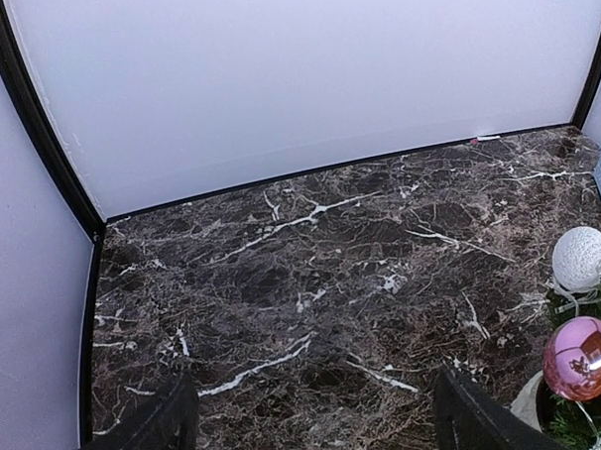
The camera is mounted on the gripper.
| fingertip distance (the shiny pink bauble at x=582, y=353) | 14.0 cm. |
